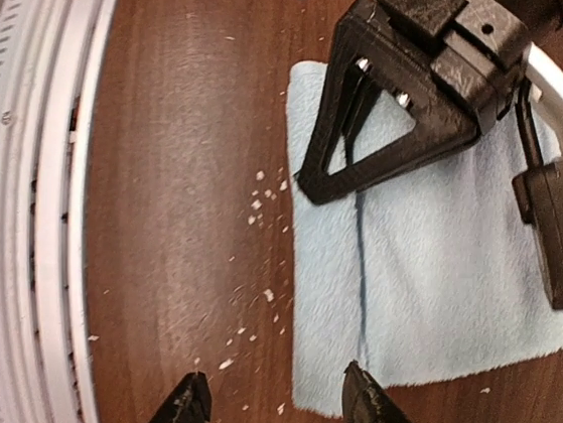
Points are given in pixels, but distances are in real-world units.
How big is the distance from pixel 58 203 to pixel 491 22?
0.229 metres

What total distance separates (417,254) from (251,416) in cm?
12.9

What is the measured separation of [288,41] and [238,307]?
150 millimetres

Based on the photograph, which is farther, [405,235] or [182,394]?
[405,235]

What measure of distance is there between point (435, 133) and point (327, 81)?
5.0cm

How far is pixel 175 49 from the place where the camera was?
0.182 meters

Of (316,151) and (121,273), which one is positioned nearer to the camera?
(316,151)

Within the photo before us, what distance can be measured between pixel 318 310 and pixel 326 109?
0.091 meters

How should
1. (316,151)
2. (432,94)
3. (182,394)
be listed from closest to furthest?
(182,394) < (432,94) < (316,151)

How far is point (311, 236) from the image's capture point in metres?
0.157

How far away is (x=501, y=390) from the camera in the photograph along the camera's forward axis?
0.538 ft

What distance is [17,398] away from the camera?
17.6cm

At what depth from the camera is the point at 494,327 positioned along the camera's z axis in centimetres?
15.4

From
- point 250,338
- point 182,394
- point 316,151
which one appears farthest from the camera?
point 250,338

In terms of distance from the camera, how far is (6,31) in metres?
0.188

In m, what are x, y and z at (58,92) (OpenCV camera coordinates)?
(-0.148, -0.079, 0.185)

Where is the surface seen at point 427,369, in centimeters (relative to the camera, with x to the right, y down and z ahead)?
(8.0, 8.6, 16.2)

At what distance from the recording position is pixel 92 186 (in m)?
0.181

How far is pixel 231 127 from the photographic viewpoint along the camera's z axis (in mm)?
178

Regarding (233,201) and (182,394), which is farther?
(233,201)

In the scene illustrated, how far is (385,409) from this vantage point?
0.068 metres

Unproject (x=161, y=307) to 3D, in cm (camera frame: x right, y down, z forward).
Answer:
(-6.6, 5.3, 17.6)
